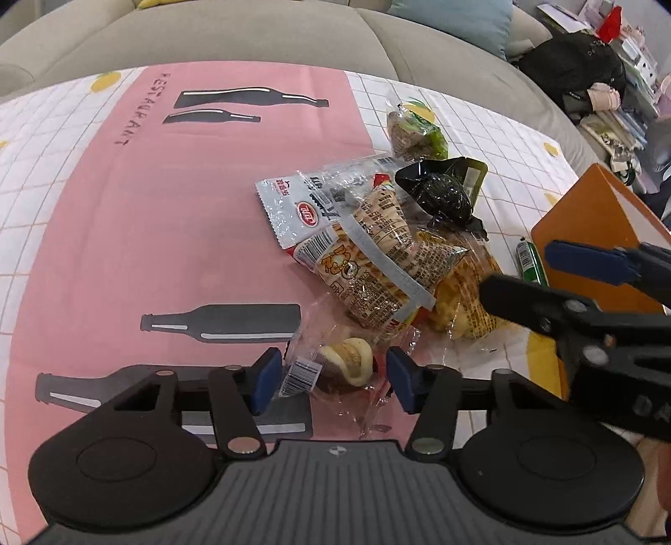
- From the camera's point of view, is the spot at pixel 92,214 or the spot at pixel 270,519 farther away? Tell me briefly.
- The spot at pixel 92,214 is the more distant one.
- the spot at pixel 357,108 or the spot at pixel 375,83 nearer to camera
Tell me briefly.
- Looks like the spot at pixel 357,108.
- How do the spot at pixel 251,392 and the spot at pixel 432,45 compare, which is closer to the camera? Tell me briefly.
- The spot at pixel 251,392 is closest.
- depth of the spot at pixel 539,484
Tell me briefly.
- 0.041 m from the camera.
